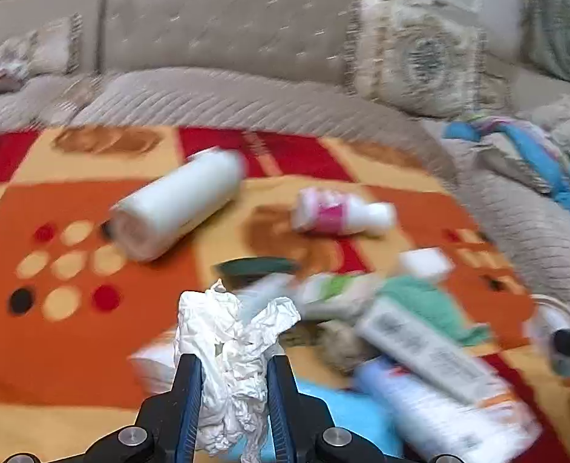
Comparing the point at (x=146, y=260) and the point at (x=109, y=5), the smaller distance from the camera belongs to the point at (x=146, y=260).
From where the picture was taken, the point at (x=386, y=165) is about 656 mm away.
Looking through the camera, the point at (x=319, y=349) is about 291 mm away.
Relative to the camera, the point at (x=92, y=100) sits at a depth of 1187 mm.
